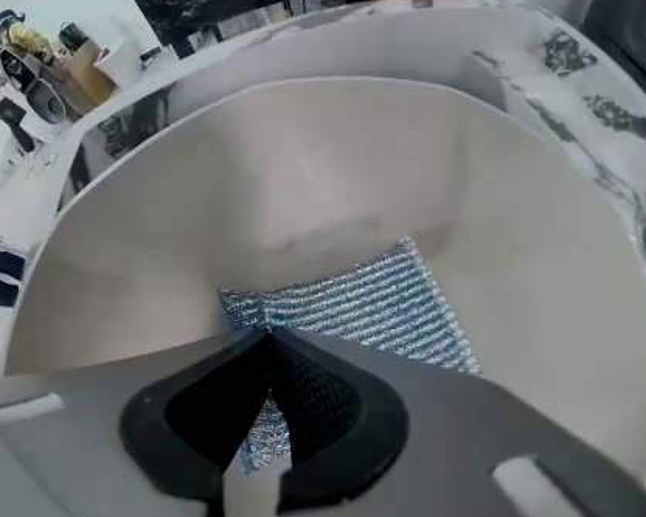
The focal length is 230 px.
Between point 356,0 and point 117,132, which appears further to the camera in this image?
point 356,0

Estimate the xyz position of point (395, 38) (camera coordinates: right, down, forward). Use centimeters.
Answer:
(5.8, -14.5, 11.8)

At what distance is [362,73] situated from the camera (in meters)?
0.138

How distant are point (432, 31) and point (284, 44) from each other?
111 mm

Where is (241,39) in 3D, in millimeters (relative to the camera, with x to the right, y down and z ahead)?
(-48, -144, 106)

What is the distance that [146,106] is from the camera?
107 mm

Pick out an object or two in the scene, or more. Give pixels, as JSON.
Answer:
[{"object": "silvery mesh scrubber", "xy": [357, 301]}]

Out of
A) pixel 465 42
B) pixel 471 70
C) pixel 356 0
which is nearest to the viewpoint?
pixel 465 42

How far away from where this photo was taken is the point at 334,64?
12.6 cm

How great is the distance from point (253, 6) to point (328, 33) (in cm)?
46.9

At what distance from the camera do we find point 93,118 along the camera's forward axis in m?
0.103

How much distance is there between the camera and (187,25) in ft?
0.963

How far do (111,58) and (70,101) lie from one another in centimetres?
62.7

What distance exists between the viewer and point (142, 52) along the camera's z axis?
150.2 cm

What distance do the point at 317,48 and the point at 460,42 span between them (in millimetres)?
121

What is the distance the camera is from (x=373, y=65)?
135 mm

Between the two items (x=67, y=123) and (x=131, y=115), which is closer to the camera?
(x=131, y=115)

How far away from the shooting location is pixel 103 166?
0.121 metres
